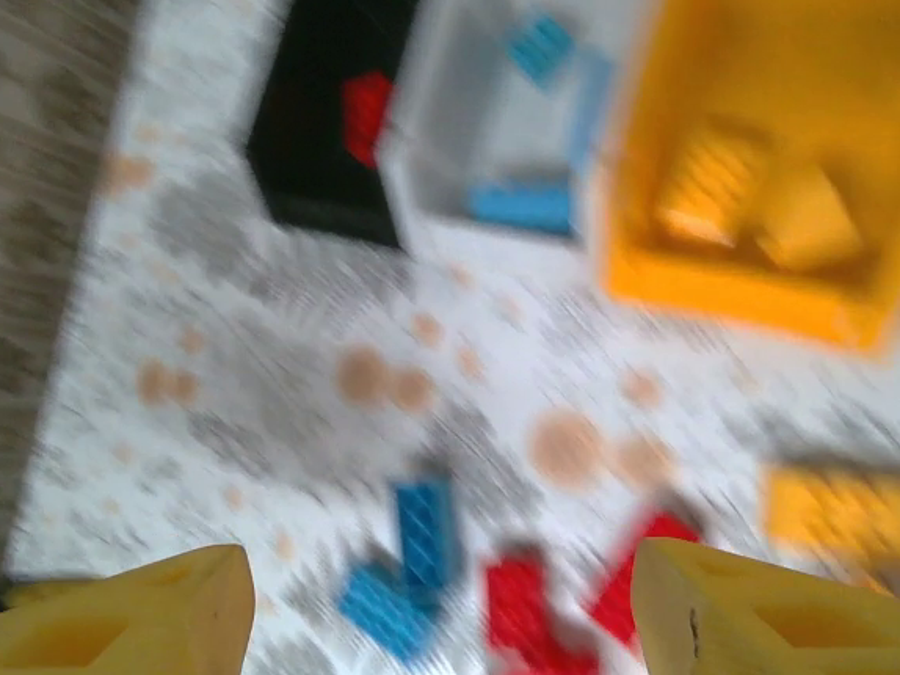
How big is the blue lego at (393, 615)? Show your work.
Actual size: about 6.2 cm
Endpoints: (348, 578), (428, 644)
Size in the image = sqrt((428 - 348)^2 + (644 - 578)^2) = 104 px
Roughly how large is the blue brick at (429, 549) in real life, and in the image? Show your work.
Actual size: about 6.3 cm
Endpoints: (422, 481), (434, 595)
Size in the image = sqrt((434 - 422)^2 + (595 - 481)^2) = 115 px
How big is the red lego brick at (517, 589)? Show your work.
Actual size: about 4.7 cm
Endpoints: (517, 556), (517, 650)
Size in the image = 650 - 556 = 94 px
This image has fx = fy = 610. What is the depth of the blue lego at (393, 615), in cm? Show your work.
Distance from the camera = focal length * actual size / size in the image = 610 * 6.2 / 104 = 36.4 cm
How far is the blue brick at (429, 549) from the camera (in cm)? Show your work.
Distance from the camera = focal length * actual size / size in the image = 610 * 6.3 / 115 = 33.4 cm
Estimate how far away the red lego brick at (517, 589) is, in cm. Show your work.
Distance from the camera = focal length * actual size / size in the image = 610 * 4.7 / 94 = 30.5 cm
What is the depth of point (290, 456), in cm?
43.2
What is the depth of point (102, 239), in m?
0.584
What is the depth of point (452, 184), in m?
0.370
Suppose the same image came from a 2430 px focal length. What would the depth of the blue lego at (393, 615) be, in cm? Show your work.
Distance from the camera = focal length * actual size / size in the image = 2430 * 6.2 / 104 = 144.9 cm
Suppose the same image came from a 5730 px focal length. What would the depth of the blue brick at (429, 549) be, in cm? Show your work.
Distance from the camera = focal length * actual size / size in the image = 5730 * 6.3 / 115 = 313.9 cm
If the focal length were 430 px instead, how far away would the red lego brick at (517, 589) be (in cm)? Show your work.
Distance from the camera = focal length * actual size / size in the image = 430 * 4.7 / 94 = 21.5 cm
